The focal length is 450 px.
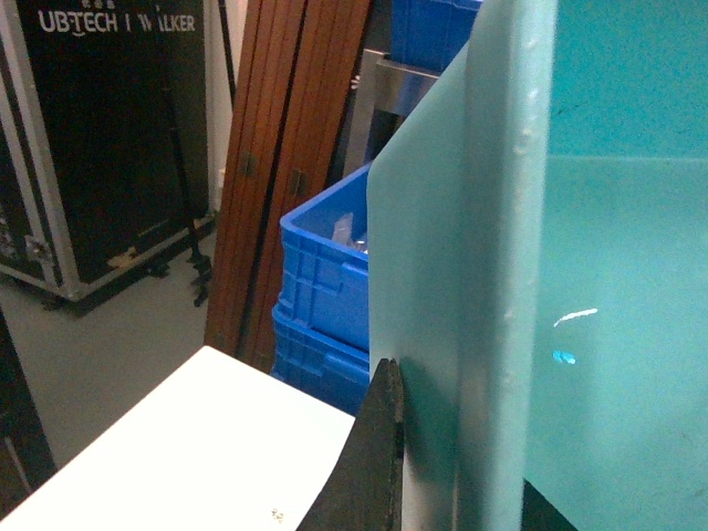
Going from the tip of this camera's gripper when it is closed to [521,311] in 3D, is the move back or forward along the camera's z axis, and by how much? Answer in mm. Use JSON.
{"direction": "back", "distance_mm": 41}

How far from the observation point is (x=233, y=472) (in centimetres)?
50.8

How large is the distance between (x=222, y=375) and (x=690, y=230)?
0.578m

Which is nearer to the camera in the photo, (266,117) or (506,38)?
(506,38)

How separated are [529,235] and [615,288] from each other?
121 mm

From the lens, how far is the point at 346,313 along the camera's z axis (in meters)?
0.572

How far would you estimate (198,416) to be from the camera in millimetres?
563

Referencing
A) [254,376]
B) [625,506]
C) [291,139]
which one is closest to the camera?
[625,506]

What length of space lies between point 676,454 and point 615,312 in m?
0.053

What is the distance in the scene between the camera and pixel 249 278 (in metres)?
1.043

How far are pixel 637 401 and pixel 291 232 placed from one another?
445mm

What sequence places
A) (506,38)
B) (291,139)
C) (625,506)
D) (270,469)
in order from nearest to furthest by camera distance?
(506,38), (625,506), (270,469), (291,139)

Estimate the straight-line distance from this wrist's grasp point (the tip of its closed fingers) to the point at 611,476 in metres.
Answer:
0.104

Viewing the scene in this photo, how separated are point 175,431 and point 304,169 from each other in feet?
1.845

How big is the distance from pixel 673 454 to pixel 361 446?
13.9 centimetres

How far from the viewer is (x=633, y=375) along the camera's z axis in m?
0.156

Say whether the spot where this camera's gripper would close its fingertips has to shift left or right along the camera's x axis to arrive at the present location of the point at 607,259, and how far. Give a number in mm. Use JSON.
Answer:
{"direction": "right", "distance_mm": 77}

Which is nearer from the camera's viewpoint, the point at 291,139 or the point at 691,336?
the point at 691,336

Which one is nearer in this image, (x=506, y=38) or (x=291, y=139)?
(x=506, y=38)

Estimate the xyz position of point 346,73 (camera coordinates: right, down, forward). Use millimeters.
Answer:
(-30, -387, 840)

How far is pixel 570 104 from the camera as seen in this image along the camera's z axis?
5.30 inches

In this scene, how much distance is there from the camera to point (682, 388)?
15.8 centimetres

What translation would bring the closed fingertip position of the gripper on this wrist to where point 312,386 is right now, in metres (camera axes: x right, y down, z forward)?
(-0.081, 0.131, 0.543)

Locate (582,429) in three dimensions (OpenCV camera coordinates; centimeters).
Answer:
(7.5, 5.1, 15.3)

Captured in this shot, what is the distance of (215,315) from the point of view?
1.161 meters

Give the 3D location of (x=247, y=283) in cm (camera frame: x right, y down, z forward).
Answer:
(-27.0, 1.1, 105.1)

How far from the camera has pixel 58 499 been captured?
0.456m
